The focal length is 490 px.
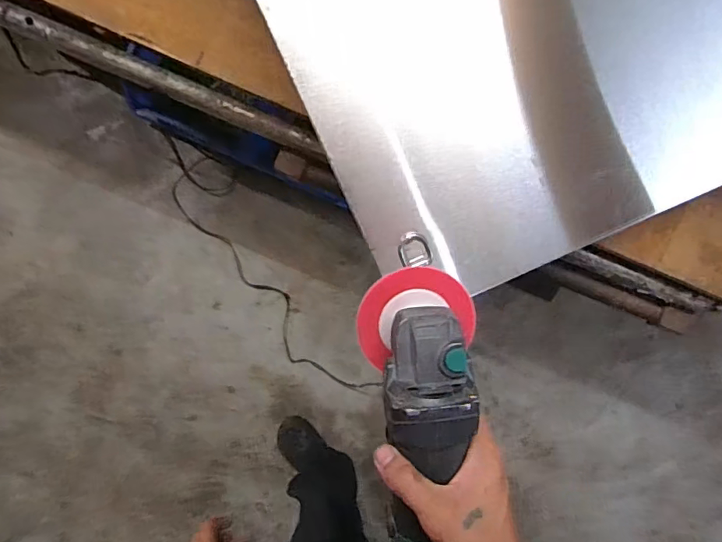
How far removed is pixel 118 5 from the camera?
64.1 cm

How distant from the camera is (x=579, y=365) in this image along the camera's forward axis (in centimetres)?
132.1

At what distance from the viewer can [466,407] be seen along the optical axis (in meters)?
0.33

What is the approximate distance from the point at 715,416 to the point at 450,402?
142.6 cm

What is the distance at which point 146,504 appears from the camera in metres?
1.48

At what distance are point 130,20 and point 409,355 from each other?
1.821ft

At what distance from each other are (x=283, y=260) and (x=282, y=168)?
0.73 m

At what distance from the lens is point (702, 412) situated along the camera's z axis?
1.31 metres

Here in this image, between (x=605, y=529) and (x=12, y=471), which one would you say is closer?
(x=605, y=529)

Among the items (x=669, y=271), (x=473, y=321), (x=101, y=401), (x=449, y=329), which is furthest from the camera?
(x=101, y=401)

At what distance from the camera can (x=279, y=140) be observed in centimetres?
67.5

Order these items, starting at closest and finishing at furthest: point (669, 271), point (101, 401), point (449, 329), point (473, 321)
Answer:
point (449, 329), point (473, 321), point (669, 271), point (101, 401)

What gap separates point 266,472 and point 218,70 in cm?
118.1

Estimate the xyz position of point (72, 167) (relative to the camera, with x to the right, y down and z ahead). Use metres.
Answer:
(-0.828, -0.292, 1.504)

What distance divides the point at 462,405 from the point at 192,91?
0.55 metres

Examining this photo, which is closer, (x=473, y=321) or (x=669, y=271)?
(x=473, y=321)

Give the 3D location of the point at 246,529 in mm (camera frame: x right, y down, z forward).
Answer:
(-352, 794, 1456)

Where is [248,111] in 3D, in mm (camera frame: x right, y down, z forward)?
(-143, -202, 665)

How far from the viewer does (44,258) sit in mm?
1506

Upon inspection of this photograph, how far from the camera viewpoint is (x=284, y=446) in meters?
1.36

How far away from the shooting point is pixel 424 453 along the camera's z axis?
1.090 feet

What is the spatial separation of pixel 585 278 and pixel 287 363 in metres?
0.93

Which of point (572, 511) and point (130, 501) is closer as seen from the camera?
point (572, 511)
